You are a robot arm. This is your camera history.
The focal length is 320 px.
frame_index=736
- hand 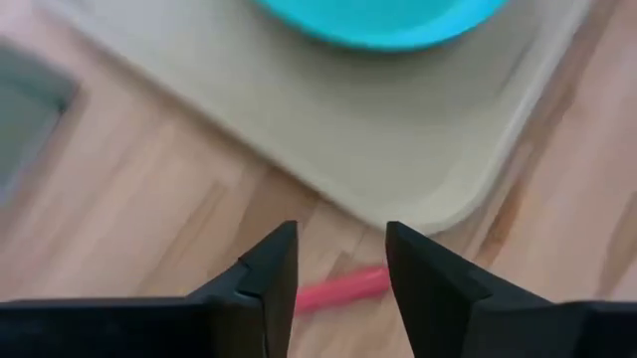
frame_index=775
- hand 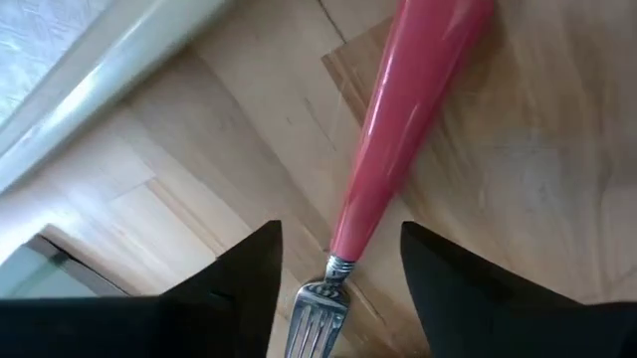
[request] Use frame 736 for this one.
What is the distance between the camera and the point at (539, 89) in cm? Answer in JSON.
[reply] {"estimate_cm": 27.4}
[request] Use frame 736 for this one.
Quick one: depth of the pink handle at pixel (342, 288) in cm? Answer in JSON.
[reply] {"estimate_cm": 23.8}
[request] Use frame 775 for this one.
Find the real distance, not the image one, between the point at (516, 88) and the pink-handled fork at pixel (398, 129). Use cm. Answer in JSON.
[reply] {"estimate_cm": 3.9}
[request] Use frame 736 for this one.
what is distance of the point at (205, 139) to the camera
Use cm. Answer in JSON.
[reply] {"estimate_cm": 23.1}
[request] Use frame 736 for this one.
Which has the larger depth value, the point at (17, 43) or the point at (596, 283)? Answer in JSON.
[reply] {"estimate": "point at (596, 283)"}
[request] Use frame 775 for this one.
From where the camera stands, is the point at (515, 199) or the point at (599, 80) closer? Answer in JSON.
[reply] {"estimate": "point at (599, 80)"}
